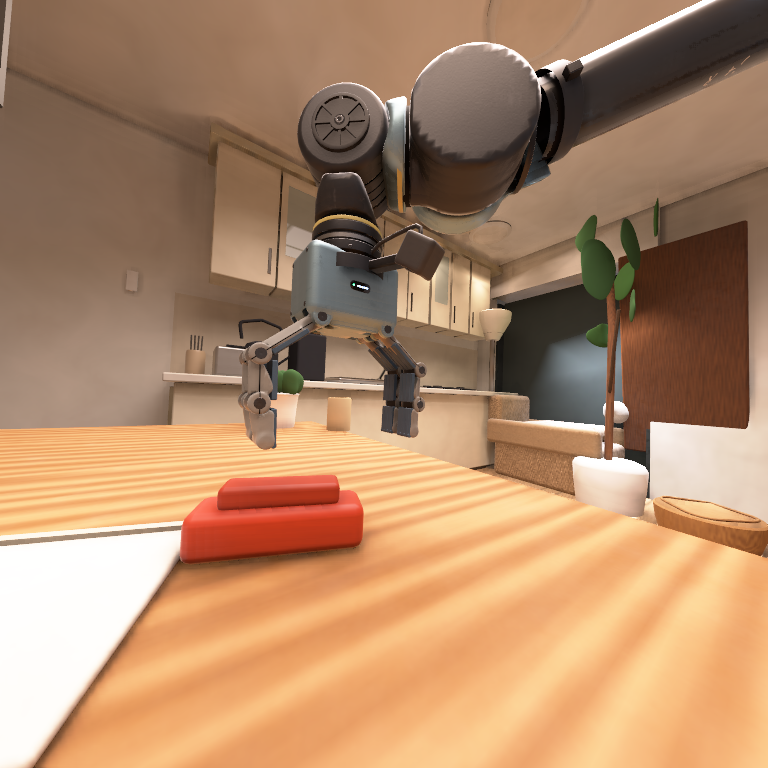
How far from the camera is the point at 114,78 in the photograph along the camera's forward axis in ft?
5.452

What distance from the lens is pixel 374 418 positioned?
7.888 feet

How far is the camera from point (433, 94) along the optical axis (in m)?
0.202

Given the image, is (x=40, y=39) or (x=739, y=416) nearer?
(x=40, y=39)

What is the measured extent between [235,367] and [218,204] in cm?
112.8

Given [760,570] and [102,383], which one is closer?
[760,570]

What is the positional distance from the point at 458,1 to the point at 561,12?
0.470 metres

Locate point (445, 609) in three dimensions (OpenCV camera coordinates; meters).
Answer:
(0.036, 0.133, 0.163)

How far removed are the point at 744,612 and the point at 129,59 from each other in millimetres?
2921

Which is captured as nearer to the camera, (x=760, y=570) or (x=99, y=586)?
(x=99, y=586)

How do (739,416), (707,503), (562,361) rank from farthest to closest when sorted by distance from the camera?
(562,361) > (739,416) > (707,503)

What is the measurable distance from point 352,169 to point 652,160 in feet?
10.269

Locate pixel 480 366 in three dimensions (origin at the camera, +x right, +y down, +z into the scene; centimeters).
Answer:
(141.5, -25.7, 406.9)

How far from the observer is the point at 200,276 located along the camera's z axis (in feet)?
7.097

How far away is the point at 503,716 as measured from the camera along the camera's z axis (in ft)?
0.359

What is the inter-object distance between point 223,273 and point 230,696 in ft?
7.426

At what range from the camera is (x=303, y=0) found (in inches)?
51.00

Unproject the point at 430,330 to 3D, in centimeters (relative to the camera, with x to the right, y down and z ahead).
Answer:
(55.4, -63.7, 330.5)

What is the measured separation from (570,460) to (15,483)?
10.227ft

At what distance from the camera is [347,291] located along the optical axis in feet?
0.733

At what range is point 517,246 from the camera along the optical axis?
3320mm

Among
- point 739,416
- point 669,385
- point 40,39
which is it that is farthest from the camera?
point 669,385

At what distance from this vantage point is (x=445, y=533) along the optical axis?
25.3 cm
